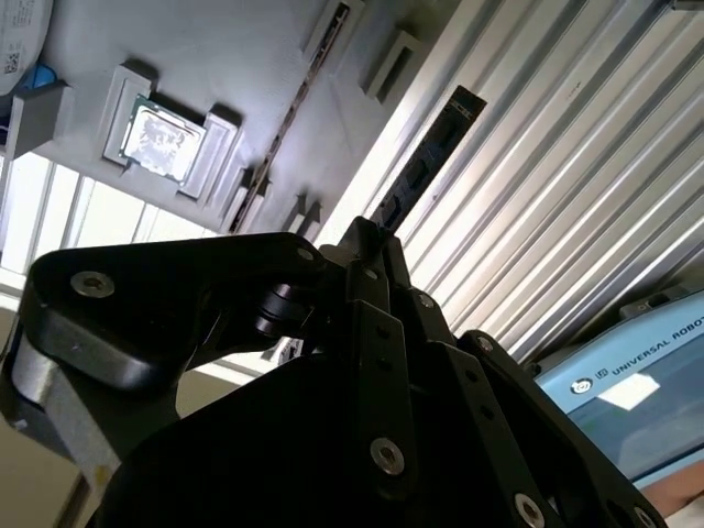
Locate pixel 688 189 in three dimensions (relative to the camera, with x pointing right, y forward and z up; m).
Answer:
(0.230, 0.293, 0.050)

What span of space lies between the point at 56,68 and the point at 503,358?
0.830 ft

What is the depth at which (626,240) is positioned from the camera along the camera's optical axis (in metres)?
0.312

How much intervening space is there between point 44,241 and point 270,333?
0.253 metres

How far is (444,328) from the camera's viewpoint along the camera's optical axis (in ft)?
0.371

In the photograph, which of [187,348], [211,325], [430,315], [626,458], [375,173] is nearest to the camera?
[187,348]

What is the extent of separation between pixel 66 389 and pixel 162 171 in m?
0.199

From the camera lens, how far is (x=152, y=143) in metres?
0.235

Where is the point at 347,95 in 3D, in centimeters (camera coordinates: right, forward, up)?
(-0.2, 24.0, 9.3)

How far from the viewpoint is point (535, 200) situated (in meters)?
0.290

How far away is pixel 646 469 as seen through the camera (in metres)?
0.420

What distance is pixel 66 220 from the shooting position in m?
0.274

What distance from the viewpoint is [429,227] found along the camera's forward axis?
0.295 meters

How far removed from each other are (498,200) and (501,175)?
18 millimetres

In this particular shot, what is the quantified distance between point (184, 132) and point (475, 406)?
0.698 feet

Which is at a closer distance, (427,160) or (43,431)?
(43,431)

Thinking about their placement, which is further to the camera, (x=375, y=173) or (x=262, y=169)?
(x=375, y=173)

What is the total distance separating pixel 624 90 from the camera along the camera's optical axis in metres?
0.255

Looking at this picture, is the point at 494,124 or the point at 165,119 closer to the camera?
the point at 165,119

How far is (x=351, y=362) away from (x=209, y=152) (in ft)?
0.650

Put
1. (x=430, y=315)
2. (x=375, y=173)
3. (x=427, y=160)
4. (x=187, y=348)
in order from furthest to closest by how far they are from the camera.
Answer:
(x=375, y=173) > (x=427, y=160) > (x=430, y=315) > (x=187, y=348)

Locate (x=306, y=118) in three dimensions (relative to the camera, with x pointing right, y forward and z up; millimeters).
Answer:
(-25, 246, 82)

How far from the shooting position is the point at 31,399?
0.246 ft
